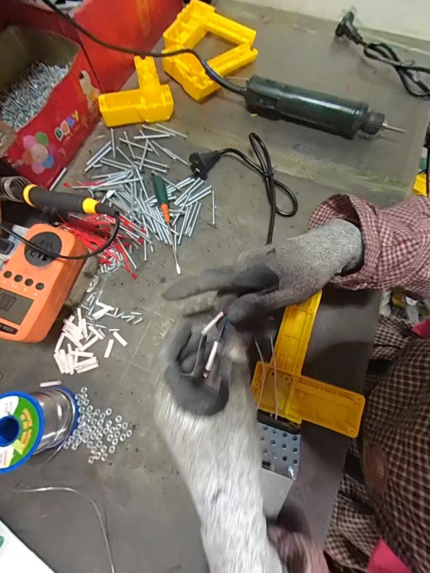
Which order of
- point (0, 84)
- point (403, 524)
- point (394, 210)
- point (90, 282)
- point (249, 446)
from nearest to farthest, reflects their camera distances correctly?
1. point (249, 446)
2. point (403, 524)
3. point (394, 210)
4. point (90, 282)
5. point (0, 84)

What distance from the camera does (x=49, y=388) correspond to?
29.7 cm

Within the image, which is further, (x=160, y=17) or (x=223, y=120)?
(x=160, y=17)

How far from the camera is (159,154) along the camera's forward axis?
397 millimetres

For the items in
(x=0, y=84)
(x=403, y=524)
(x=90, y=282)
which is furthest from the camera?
(x=0, y=84)

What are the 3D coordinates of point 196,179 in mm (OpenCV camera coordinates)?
(-28, -161, 374)

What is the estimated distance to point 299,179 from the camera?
37.9 cm

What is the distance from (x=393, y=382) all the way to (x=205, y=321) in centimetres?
22.9

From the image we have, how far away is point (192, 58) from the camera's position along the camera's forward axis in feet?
1.388

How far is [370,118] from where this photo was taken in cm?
37.3

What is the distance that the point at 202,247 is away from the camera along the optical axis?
1.156 feet

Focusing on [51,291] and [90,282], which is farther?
[90,282]

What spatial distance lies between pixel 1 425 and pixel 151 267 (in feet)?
0.727

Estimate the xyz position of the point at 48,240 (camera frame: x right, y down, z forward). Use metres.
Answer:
(-0.189, -0.052, 0.283)

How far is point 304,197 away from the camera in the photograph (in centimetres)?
36.5

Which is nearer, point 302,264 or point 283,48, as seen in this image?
point 302,264

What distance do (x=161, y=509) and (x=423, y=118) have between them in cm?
71.6

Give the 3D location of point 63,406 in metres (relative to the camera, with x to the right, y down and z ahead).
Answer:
(-0.171, 0.136, 0.281)

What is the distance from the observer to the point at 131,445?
0.281 meters

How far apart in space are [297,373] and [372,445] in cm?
11.1

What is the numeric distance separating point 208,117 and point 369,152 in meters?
0.270

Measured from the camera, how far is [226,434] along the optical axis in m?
0.171

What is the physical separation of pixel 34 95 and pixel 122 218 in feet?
0.871
